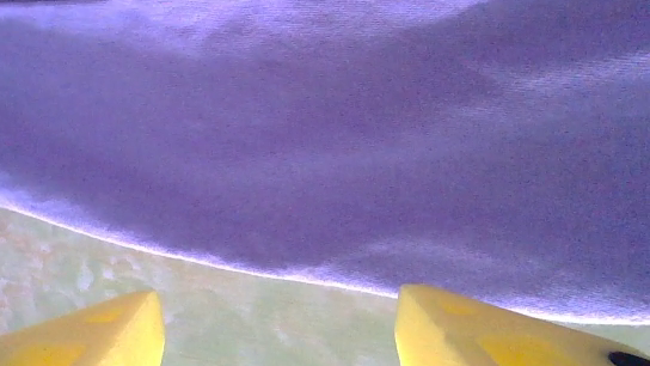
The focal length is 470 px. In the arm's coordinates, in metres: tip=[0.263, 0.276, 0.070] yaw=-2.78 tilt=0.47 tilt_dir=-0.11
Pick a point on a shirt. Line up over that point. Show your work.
Shirt: pixel (268, 79)
Spot straight below the gripper: (353, 208)
Offset right in the picture ~ -0.027 m
Offset up in the picture ~ 0.039 m
Picture right, in the arm's axes = (cos(yaw), sin(yaw)) = (cos(-2.78), sin(-2.78)) = (-0.935, -0.354)
Picture up, in the arm's axes = (-sin(yaw), cos(yaw)) = (0.354, -0.935)
Move = offset right * picture right + offset up * picture up = -0.027 * (-0.935, -0.354) + 0.039 * (0.354, -0.935) = (0.039, -0.027) m
Target = tip + move = (0.263, 0.276) + (0.039, -0.027) = (0.302, 0.249) m
Distance to move = sqrt(0.039**2 + (-0.027)**2) = 0.047 m
Lined up before the move (within 0.02 m)? 0.047 >= 0.02, so no
